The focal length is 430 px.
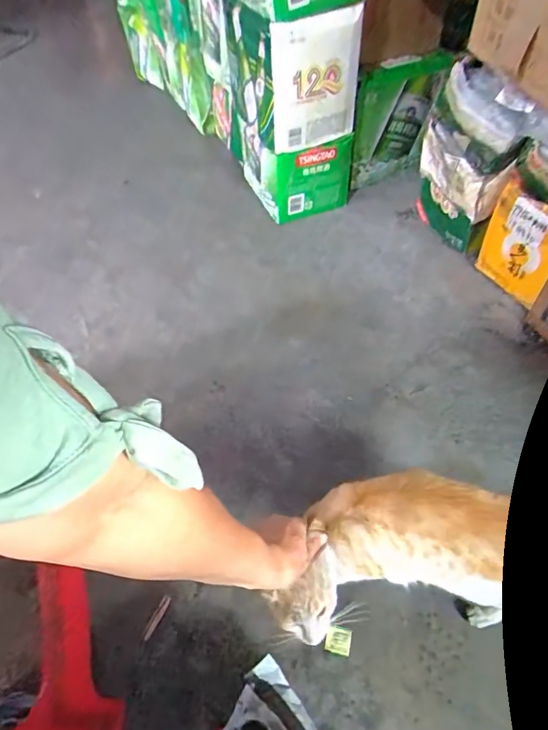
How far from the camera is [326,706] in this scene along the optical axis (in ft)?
1.86

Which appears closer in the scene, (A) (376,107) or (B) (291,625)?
(B) (291,625)

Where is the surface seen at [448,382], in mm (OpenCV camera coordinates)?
(359, 37, 878)

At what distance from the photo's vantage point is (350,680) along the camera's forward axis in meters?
0.58

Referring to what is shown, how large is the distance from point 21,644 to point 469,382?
0.91 metres

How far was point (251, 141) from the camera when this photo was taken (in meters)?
1.13

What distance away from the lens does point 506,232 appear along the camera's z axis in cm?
94.2

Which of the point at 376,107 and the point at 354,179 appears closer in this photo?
the point at 376,107

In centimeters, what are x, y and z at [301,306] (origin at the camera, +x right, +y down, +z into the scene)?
(6.5, -13.8, 102.2)

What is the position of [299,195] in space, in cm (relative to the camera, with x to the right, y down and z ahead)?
(6.8, -44.7, 116.2)

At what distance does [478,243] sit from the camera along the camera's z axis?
1.05 meters

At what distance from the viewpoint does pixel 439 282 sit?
3.317 feet

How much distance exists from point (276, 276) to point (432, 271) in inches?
14.92

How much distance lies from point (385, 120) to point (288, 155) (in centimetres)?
31.9

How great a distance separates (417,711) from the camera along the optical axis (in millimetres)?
553

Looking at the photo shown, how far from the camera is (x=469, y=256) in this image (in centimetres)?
109.5

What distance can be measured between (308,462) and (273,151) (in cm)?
74.3

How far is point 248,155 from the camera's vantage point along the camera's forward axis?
1213 millimetres

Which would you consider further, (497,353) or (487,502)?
(497,353)

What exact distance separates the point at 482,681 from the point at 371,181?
4.051ft

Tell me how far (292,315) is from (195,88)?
86.5 cm

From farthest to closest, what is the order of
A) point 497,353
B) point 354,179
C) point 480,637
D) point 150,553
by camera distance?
point 354,179 → point 497,353 → point 480,637 → point 150,553

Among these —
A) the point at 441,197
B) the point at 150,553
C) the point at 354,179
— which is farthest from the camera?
the point at 354,179
